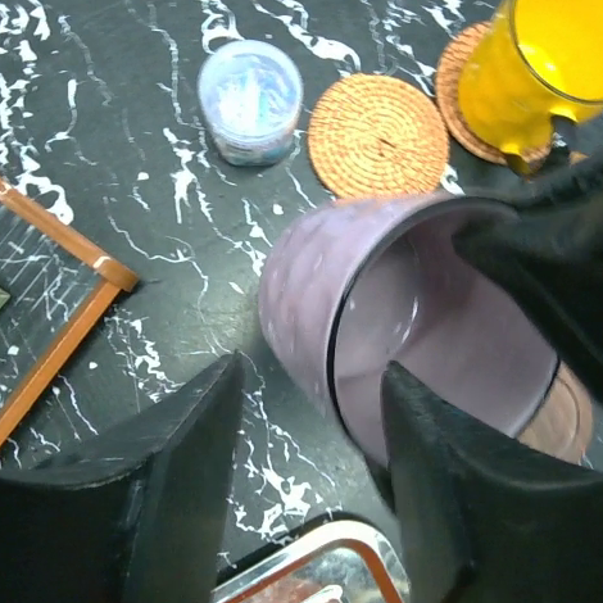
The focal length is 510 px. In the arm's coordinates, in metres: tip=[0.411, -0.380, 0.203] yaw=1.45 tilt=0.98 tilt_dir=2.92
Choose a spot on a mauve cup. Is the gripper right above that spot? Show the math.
Mauve cup: at (394, 268)
Spot straight below the gripper: (309, 368)
Error right in the picture ~ 0.040 m
Error up in the picture ~ 0.040 m
Picture right, in the arm's axes = (cos(yaw), sin(yaw)) = (cos(1.45), sin(1.45)) = (0.121, 0.993)
Picture up, in the arm's axes = (-sin(yaw), cos(yaw)) = (-0.993, 0.121)
Move = error right * picture right + error up * picture up = 0.040 * (0.121, 0.993) + 0.040 * (-0.993, 0.121) = (-0.035, 0.045) m
Goal = tip + move = (0.411, -0.380) + (-0.035, 0.045) = (0.376, -0.335) m
Distance to move = sqrt((-0.035)**2 + 0.045**2) = 0.057 m
Lined up (within 0.02 m)? 0.057 >= 0.02, so no
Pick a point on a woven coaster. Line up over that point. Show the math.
Woven coaster: at (377, 135)
Spot straight below the gripper: (309, 368)
Error right in the picture ~ 0.069 m
Error up in the picture ~ 0.155 m
Picture right, in the arm's axes = (cos(yaw), sin(yaw)) = (cos(1.45), sin(1.45)) = (0.121, 0.993)
Picture up, in the arm's axes = (-sin(yaw), cos(yaw)) = (-0.993, 0.121)
Move = error right * picture right + error up * picture up = 0.069 * (0.121, 0.993) + 0.155 * (-0.993, 0.121) = (-0.146, 0.087) m
Goal = tip + move = (0.411, -0.380) + (-0.146, 0.087) = (0.265, -0.293) m
Distance to move = sqrt((-0.146)**2 + 0.087**2) = 0.170 m
Lined up already (within 0.02 m)? 0.170 >= 0.02, so no
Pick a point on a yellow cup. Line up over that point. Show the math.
Yellow cup: at (557, 57)
Spot straight below the gripper: (309, 368)
Error right in the picture ~ 0.192 m
Error up in the picture ~ 0.212 m
Picture right, in the arm's axes = (cos(yaw), sin(yaw)) = (cos(1.45), sin(1.45)) = (0.121, 0.993)
Picture up, in the arm's axes = (-sin(yaw), cos(yaw)) = (-0.993, 0.121)
Move = error right * picture right + error up * picture up = 0.192 * (0.121, 0.993) + 0.212 * (-0.993, 0.121) = (-0.187, 0.216) m
Goal = tip + move = (0.411, -0.380) + (-0.187, 0.216) = (0.224, -0.164) m
Distance to move = sqrt((-0.187)**2 + 0.216**2) = 0.286 m
Lined up already (within 0.02 m)? 0.286 >= 0.02, so no
